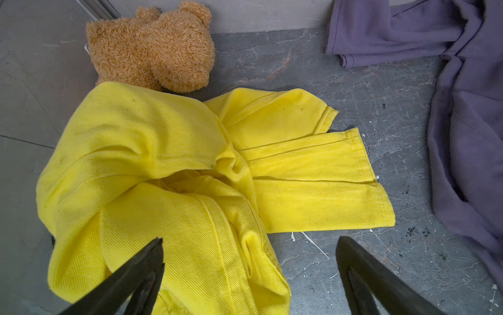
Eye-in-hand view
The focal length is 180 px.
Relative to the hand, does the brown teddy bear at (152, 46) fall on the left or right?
Left.

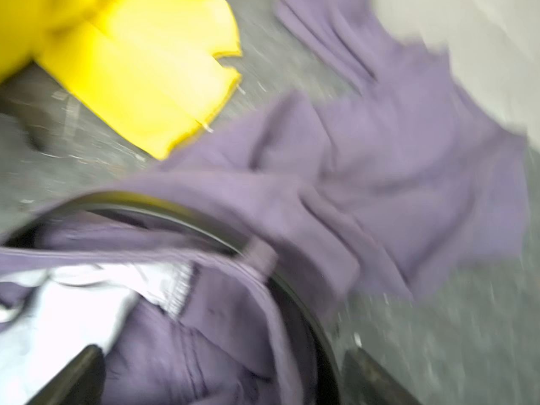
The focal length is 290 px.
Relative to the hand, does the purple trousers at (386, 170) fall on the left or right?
Right.

